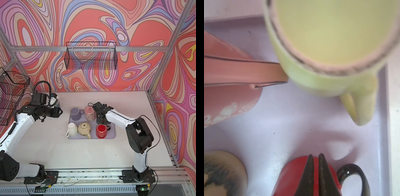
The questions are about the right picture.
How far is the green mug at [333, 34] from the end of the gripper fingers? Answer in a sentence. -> The gap is 9.0 centimetres.
